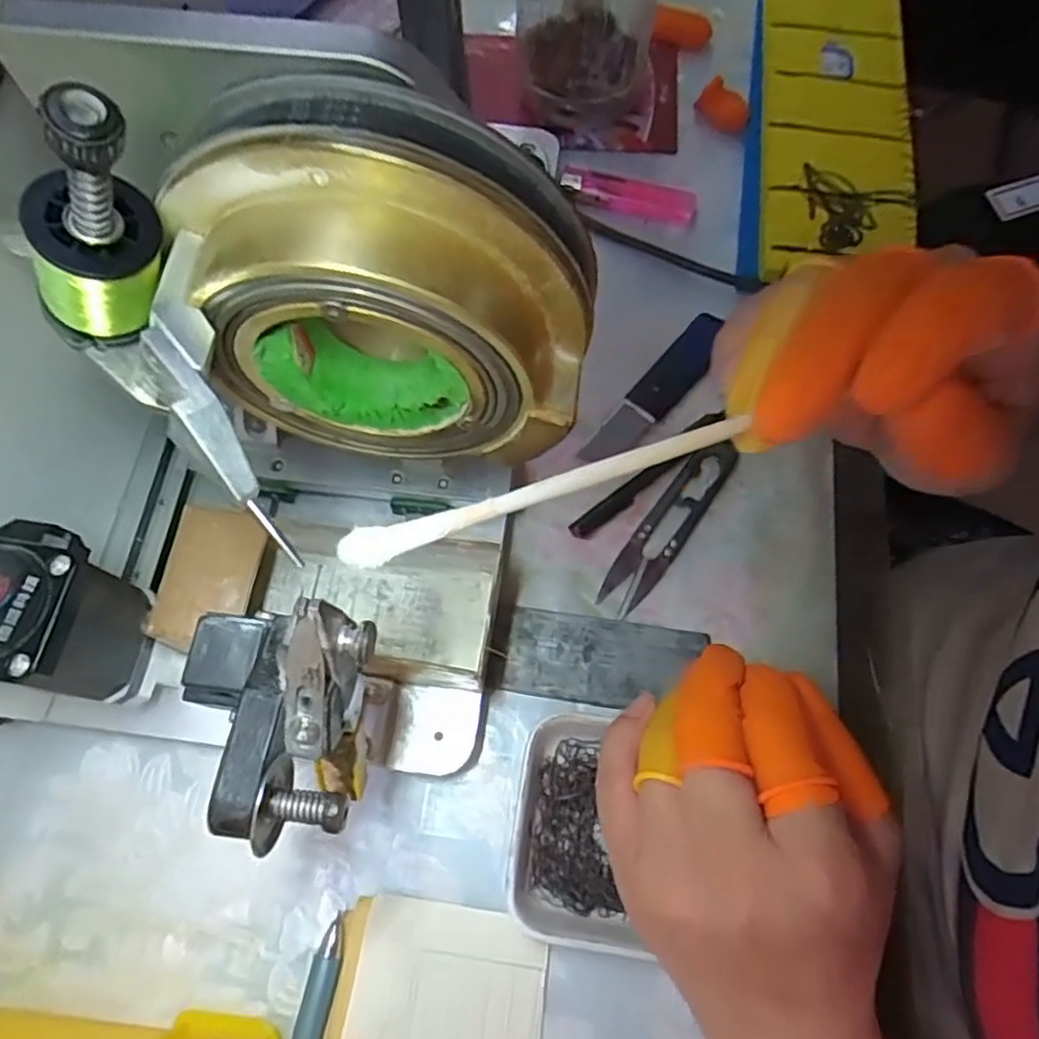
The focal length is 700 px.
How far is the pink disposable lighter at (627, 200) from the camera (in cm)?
40.1
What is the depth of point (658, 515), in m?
0.324
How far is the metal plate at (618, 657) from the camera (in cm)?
31.1
